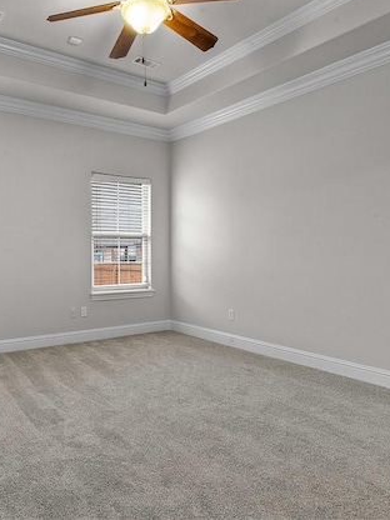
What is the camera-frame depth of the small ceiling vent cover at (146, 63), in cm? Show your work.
Edge pixels: (135, 57), (157, 67)
True size across the line of sight ≈ 26.1 cm
Size in the image = √((157 − 135)² + (67 − 57)²) = 24 px
Focal length ≈ 430 px
Depth = focal length × true size / size in the image = 430 × 26.1 / 24 = 467.6 cm
